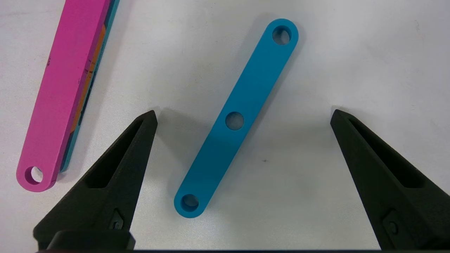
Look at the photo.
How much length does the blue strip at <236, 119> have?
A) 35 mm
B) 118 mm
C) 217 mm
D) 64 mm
B

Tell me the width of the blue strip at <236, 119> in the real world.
18 mm

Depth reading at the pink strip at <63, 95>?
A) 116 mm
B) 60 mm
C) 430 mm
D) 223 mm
A

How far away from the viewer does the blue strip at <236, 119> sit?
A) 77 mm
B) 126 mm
B

